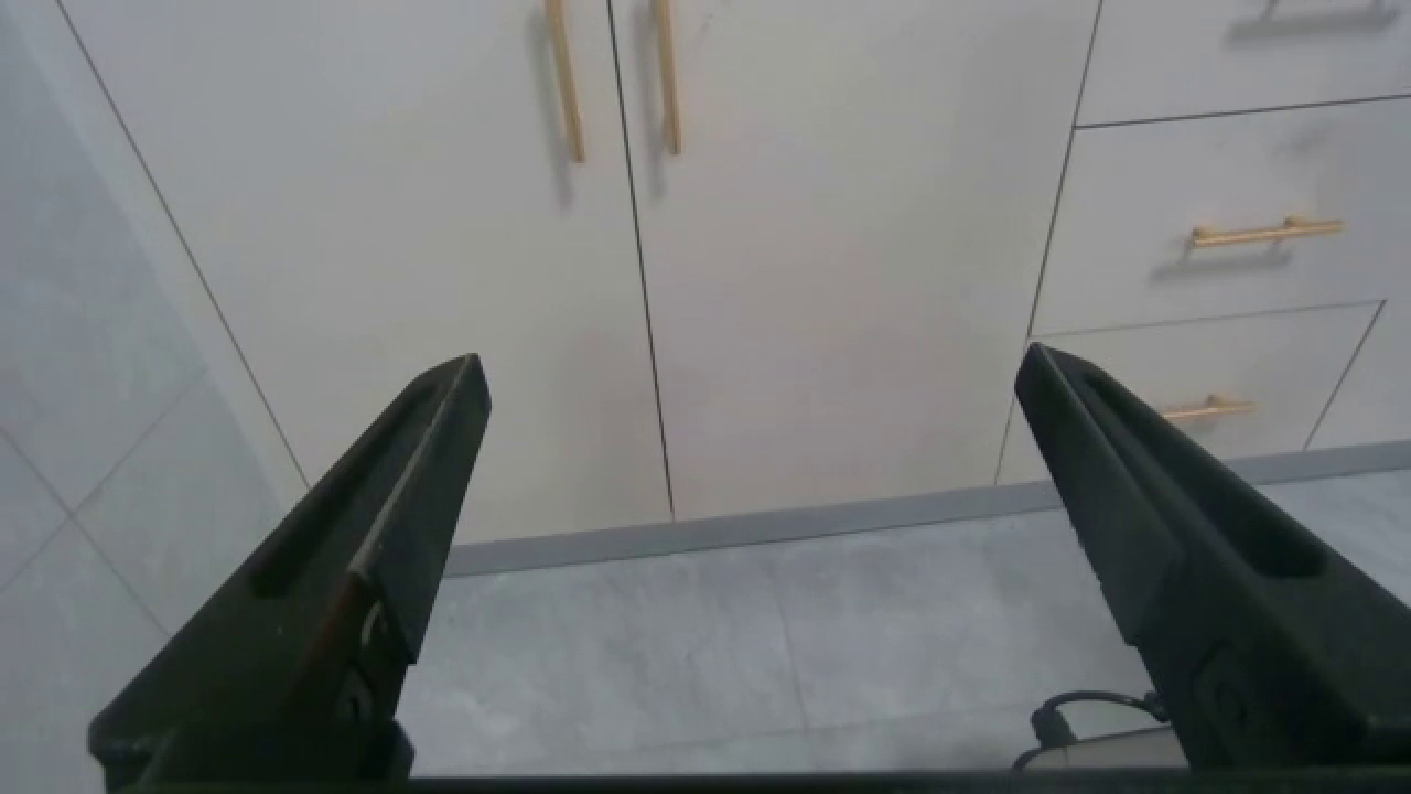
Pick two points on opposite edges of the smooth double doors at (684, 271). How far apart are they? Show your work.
Actual size ≈ 81.2 cm
Edge pixels: (201, 271), (1037, 271)
Size in the image = 1037 - 201 = 836 px
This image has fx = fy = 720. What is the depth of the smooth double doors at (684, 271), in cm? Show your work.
Depth = focal length × actual size / size in the image = 720 × 81.2 / 836 = 69.9 cm
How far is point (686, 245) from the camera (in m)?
0.696
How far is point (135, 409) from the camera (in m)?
0.602
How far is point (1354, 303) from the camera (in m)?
0.820
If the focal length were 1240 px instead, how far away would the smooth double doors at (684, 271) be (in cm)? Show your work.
Depth = focal length × actual size / size in the image = 1240 × 81.2 / 836 = 120.4 cm
